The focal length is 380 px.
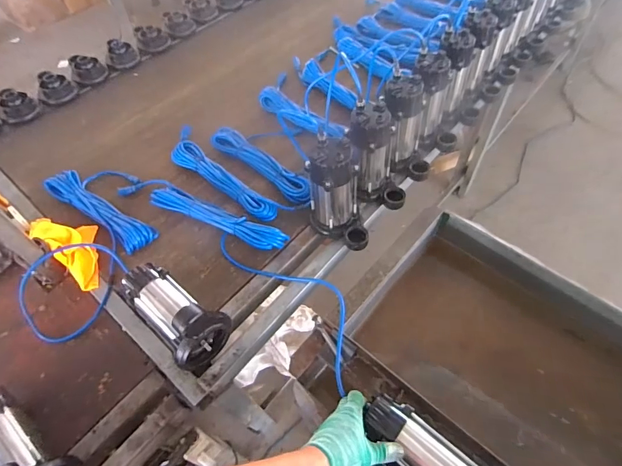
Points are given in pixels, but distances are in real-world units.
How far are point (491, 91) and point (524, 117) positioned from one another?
1.112 m

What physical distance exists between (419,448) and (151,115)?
115.9 centimetres

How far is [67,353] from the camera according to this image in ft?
2.589

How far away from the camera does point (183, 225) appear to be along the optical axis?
94.8cm

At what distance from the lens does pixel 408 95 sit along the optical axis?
844 millimetres

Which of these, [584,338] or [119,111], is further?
[119,111]

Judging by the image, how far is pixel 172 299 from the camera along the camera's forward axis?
746mm

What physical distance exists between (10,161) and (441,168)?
171.9cm

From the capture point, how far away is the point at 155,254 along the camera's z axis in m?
0.896

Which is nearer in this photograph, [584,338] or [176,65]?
[584,338]

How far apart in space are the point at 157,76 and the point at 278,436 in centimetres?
133.9

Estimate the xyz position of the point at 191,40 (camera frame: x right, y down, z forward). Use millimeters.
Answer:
(-450, -730, 1440)

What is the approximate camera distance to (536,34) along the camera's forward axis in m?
1.309

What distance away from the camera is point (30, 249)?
2.603 ft

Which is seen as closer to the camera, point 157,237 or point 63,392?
point 63,392

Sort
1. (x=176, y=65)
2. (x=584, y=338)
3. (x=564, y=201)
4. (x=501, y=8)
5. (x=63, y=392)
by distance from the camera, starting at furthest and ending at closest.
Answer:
(x=564, y=201) → (x=176, y=65) → (x=501, y=8) → (x=584, y=338) → (x=63, y=392)

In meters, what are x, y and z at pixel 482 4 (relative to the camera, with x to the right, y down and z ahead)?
(0.479, -0.638, 1.037)

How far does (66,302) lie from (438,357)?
0.951 meters

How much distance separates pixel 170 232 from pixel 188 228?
43mm

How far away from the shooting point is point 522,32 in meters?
1.242

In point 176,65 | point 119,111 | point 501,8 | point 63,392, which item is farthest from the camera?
point 176,65

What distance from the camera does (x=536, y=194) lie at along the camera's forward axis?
5.995ft

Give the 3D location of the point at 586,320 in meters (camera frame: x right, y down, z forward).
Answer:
(0.632, 0.201, 0.843)
